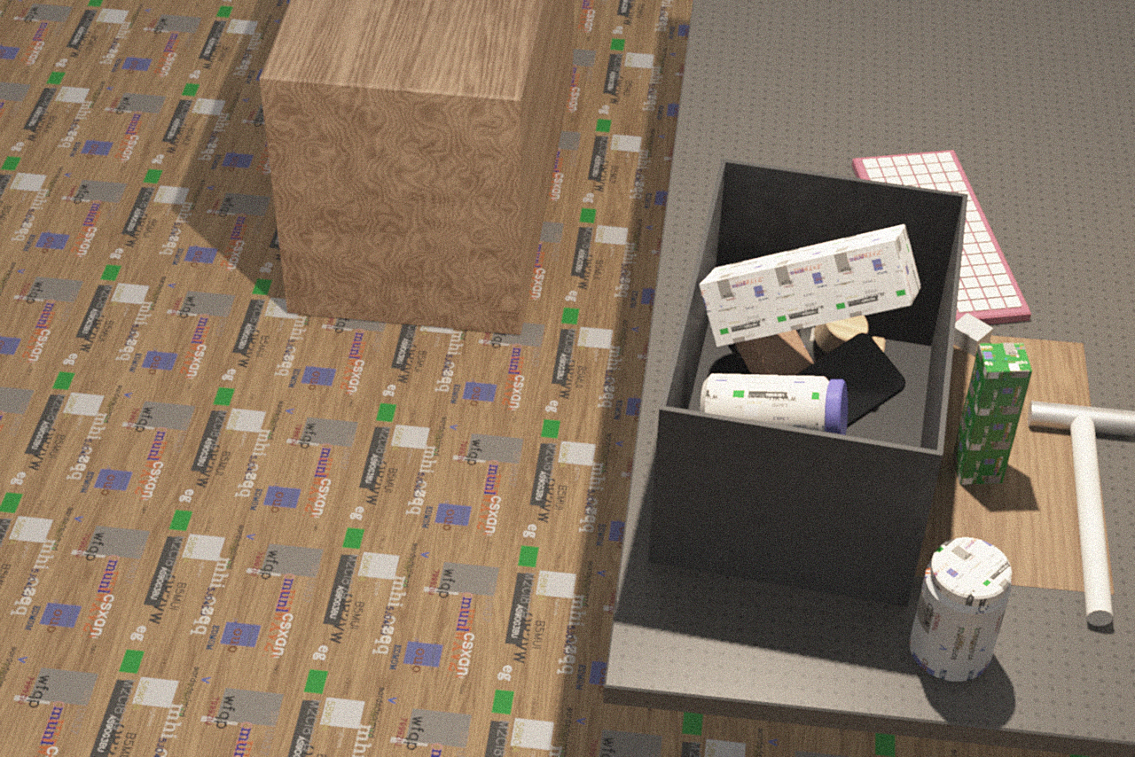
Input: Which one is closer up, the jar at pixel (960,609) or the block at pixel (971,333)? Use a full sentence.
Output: Of the jar at pixel (960,609) and the block at pixel (971,333), nearest the camera position is the jar.
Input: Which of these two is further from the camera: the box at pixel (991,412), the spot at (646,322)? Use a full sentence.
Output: From the camera's viewpoint, the farther of the box at pixel (991,412) and the spot at (646,322) is the spot at (646,322).
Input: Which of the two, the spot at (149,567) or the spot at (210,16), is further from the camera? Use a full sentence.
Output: Seen from the camera, of the spot at (149,567) and the spot at (210,16) the further one is the spot at (210,16).
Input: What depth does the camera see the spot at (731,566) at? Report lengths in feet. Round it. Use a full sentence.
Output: In this image, the depth of the spot at (731,566) is roughly 6 ft.
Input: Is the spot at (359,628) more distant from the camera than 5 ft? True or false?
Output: true
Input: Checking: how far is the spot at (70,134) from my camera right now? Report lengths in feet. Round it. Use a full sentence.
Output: The range from the camera to the spot at (70,134) is 12 ft.
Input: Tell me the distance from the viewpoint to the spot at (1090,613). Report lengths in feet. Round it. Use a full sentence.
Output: The photo places the spot at (1090,613) at a depth of 6 ft.
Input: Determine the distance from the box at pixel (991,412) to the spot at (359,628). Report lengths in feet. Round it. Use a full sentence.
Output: The distance of the box at pixel (991,412) from the spot at (359,628) is about 4 ft.
